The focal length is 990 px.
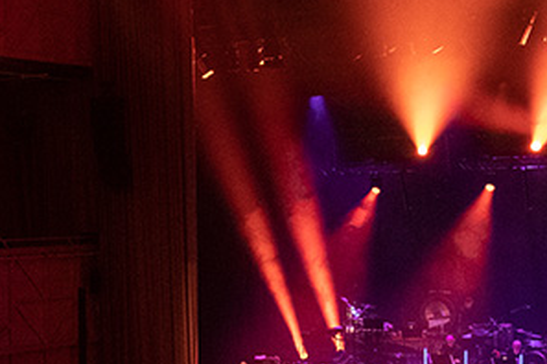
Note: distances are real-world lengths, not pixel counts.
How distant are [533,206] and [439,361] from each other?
4878 millimetres

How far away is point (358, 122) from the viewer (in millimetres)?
22332

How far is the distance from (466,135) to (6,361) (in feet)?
34.6

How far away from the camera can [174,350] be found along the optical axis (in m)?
19.4

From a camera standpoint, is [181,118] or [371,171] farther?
[371,171]

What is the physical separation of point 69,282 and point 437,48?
28.7 feet

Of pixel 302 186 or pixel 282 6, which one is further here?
pixel 302 186

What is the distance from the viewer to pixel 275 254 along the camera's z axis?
23353 mm

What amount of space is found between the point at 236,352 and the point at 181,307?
344cm

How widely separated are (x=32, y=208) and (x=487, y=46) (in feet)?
35.1

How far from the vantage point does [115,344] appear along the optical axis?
20.5 metres

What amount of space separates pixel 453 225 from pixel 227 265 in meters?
5.87

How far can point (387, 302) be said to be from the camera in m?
25.0

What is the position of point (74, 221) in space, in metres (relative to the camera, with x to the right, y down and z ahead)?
(-4.26, 0.86, 21.46)

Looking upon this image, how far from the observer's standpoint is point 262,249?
75.5 feet

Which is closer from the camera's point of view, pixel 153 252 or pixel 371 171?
pixel 153 252

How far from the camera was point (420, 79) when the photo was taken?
67.1 feet

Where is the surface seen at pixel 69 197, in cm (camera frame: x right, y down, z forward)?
(-441, 35, 2165)

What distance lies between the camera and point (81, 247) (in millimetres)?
20540

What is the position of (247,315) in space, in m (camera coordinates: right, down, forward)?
(-0.59, 3.08, 22.73)

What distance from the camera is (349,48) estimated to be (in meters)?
18.9
